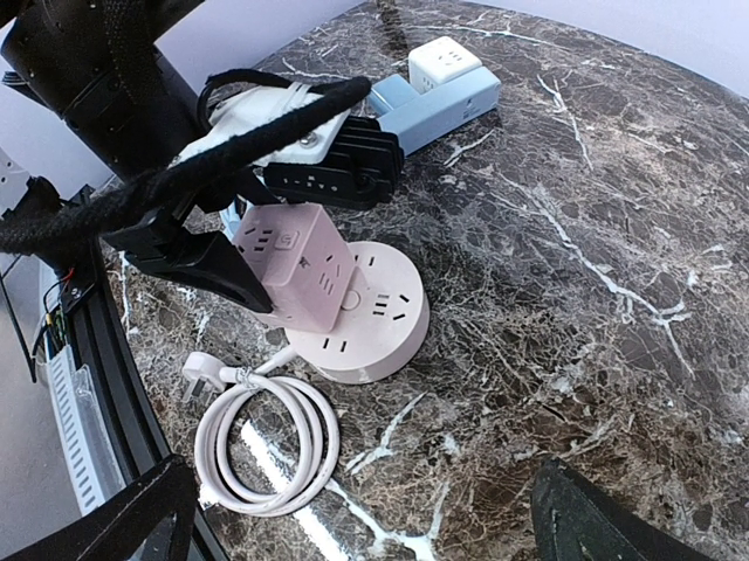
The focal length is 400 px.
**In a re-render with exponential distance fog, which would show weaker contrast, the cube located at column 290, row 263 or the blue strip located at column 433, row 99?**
the blue strip

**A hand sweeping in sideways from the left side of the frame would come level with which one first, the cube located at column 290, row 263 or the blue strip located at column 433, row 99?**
the cube

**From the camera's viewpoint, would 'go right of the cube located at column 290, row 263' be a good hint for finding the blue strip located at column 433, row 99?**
yes

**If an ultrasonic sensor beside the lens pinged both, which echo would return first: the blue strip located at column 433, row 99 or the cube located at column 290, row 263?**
the cube

